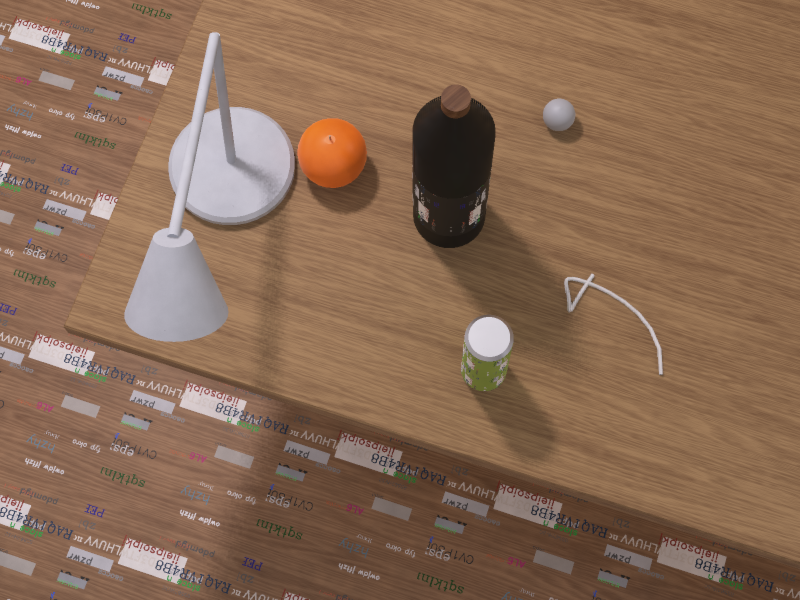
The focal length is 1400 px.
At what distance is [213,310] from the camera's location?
1.416 meters

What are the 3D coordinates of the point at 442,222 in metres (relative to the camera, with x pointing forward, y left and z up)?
(1.605, -0.049, 0.089)

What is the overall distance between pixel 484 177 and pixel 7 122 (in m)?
1.244

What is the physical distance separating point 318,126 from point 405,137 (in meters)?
0.126

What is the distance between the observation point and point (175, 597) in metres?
2.203

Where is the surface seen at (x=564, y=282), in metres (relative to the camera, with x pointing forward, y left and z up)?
(1.661, -0.196, 0.021)

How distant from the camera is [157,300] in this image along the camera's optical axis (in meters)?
1.391

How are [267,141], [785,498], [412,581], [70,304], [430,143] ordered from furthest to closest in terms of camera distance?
[70,304] → [412,581] → [267,141] → [785,498] → [430,143]

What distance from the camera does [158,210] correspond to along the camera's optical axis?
170.1 centimetres

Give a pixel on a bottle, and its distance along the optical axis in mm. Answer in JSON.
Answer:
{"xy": [451, 167], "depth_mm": 1459}

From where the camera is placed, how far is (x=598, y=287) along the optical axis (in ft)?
5.440

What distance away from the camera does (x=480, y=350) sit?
1500 mm

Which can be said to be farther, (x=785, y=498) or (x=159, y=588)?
(x=159, y=588)

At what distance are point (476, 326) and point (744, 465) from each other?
35.9 centimetres

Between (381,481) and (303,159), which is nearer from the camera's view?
(303,159)

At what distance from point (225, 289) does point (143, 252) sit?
111 mm

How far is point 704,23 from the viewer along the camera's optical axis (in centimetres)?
177.3

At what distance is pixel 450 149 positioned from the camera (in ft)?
4.732

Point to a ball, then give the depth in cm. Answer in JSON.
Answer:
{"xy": [559, 114], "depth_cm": 169.4}
